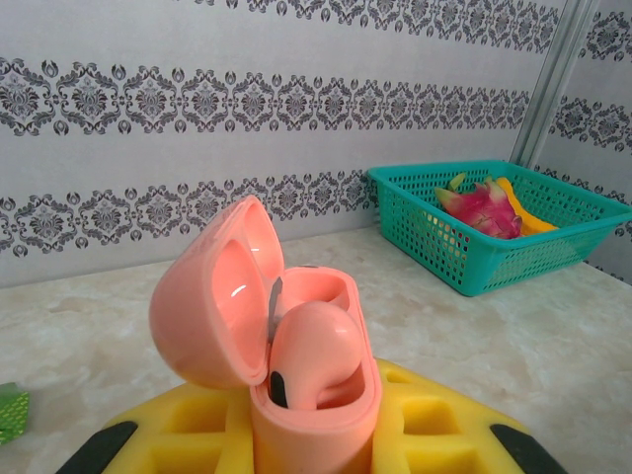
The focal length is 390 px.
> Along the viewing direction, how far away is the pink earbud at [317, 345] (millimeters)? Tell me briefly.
60 mm.
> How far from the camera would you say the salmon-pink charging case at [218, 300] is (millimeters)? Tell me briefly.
60 mm, roughly.
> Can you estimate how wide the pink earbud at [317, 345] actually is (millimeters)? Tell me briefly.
Somewhere near 14 mm.
